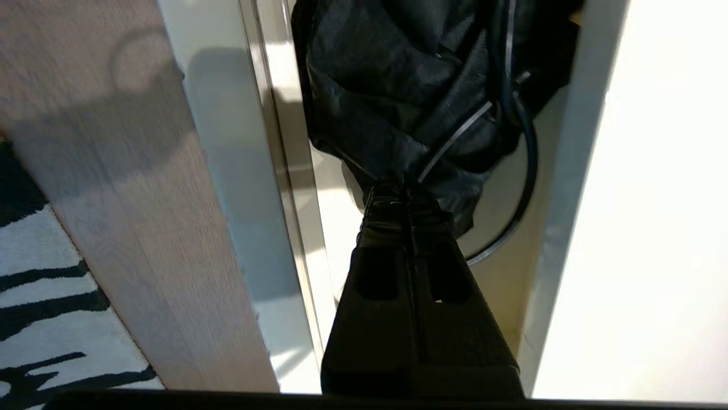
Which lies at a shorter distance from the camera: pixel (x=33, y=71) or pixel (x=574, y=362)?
Pixel (x=574, y=362), by the look of it.
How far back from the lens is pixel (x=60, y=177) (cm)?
I'd say 49.1 cm.
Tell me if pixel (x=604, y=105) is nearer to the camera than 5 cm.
no
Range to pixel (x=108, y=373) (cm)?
Maybe 65.5 cm.
